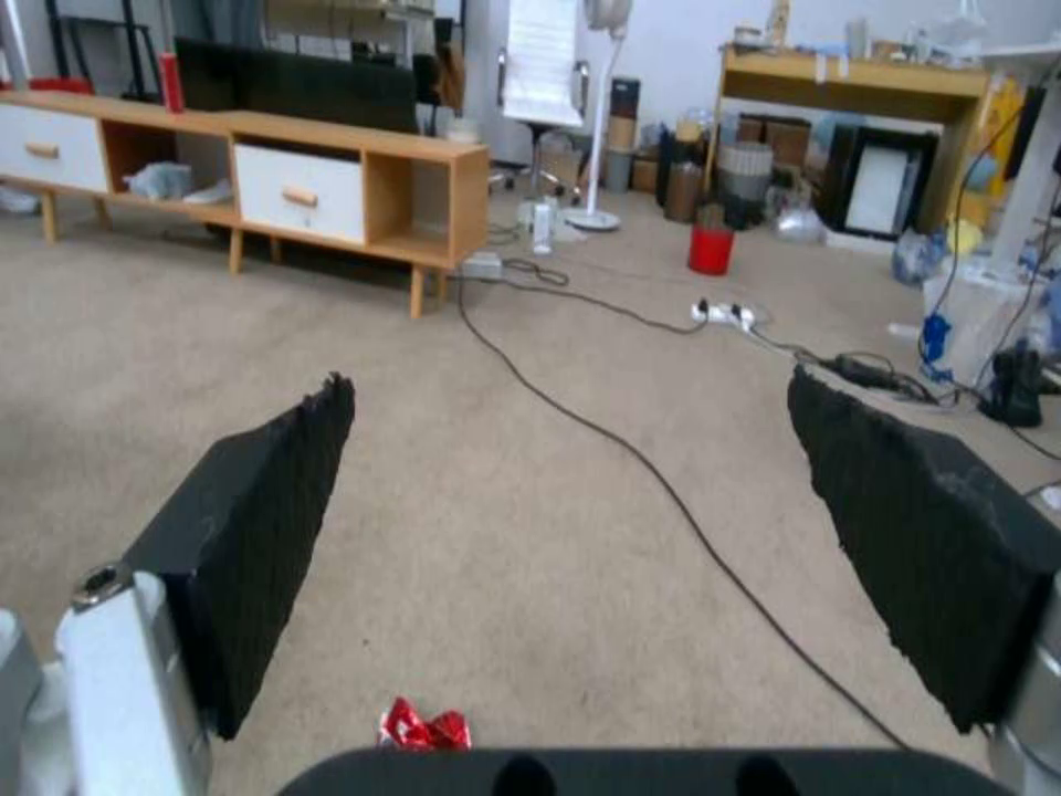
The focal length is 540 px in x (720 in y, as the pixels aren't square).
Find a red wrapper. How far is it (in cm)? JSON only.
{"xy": [426, 729], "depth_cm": 62.0}
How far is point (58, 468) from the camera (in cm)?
96.9
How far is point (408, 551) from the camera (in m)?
0.895
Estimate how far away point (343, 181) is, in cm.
160.8
